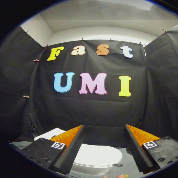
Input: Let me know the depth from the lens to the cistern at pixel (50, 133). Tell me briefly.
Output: Looks like 0.573m.
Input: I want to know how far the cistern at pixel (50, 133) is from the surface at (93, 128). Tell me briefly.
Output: About 0.611m, straight-line.
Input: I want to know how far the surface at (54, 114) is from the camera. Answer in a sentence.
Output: Its depth is about 1.071m.
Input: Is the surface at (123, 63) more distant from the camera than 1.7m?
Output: No.
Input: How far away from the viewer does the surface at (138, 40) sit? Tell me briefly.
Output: About 1.042m.
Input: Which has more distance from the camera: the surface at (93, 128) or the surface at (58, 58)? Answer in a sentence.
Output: The surface at (58, 58), it's more distant.
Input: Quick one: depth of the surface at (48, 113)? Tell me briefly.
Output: 1.084m or so.
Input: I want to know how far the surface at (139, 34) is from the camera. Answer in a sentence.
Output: The surface at (139, 34) sits about 1.009m away.
